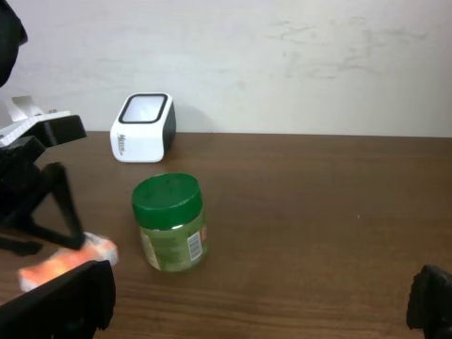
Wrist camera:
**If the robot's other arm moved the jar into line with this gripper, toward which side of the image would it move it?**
right

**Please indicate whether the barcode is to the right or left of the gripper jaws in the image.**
left

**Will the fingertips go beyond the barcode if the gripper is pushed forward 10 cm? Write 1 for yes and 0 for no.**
0

